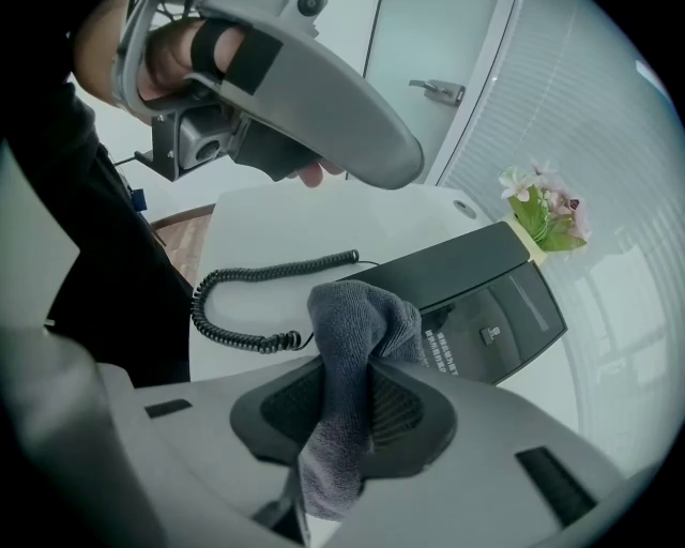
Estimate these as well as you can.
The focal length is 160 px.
**Question:** If I'm looking through this camera, how far away is the surface at x=360, y=240, in cm? Answer in a sentence.
**Answer:** The range from the camera to the surface at x=360, y=240 is 20.8 cm.

**Question:** which one closer to camera, the surface at x=386, y=287 or the dark grey cloth located at x=359, y=326? Answer in a sentence.
**Answer:** Out of the surface at x=386, y=287 and the dark grey cloth located at x=359, y=326, closest to the camera is the dark grey cloth located at x=359, y=326.

**Question:** If I'm looking through this camera, how far away is the surface at x=483, y=328, in cm? Answer in a sentence.
**Answer:** In camera coordinates, the surface at x=483, y=328 has a depth of 9.2 cm.

